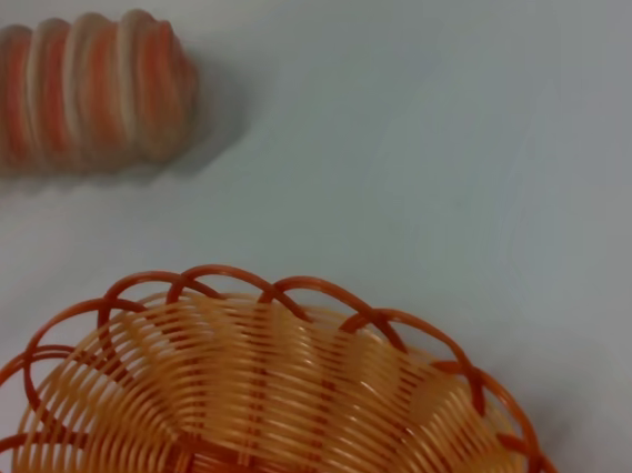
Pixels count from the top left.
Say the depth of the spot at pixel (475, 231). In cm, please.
Approx. 23.9 centimeters.

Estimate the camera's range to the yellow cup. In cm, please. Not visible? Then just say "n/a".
n/a

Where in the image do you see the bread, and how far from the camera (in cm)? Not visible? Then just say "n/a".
(77, 86), 25.8 centimeters

